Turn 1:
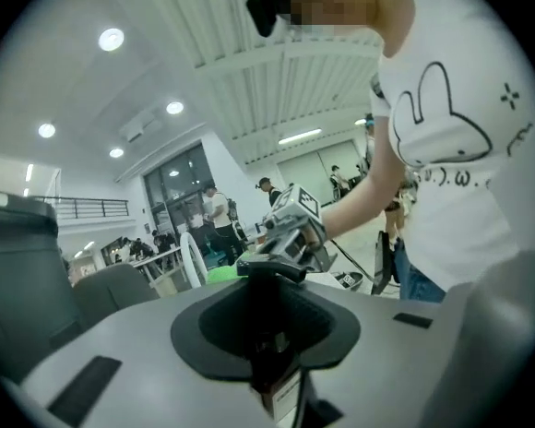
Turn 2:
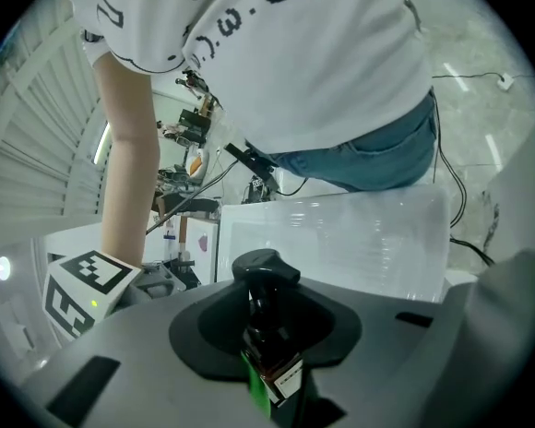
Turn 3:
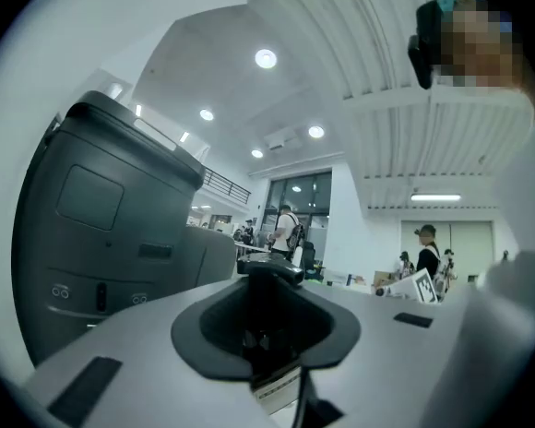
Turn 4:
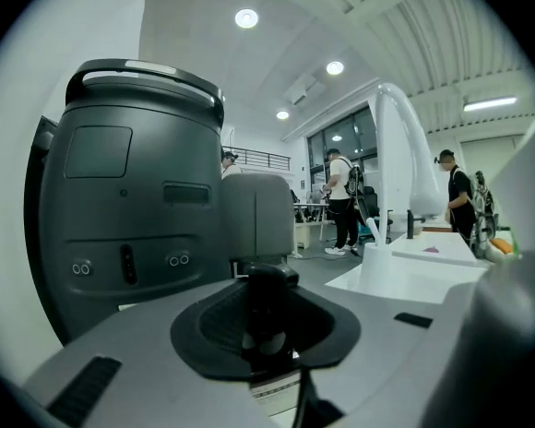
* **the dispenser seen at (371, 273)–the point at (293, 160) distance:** 6.54 meters
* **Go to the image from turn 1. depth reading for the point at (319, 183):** 4.82 meters
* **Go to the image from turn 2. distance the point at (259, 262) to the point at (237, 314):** 0.04 meters
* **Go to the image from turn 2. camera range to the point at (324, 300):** 0.06 meters
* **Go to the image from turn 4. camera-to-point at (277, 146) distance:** 5.95 meters
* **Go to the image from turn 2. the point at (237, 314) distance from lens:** 0.08 meters
